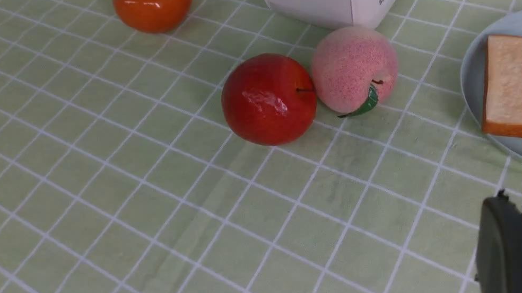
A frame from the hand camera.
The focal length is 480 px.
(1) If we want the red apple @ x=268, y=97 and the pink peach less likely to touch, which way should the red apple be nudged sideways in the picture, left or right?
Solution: left
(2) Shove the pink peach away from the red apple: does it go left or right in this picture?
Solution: right
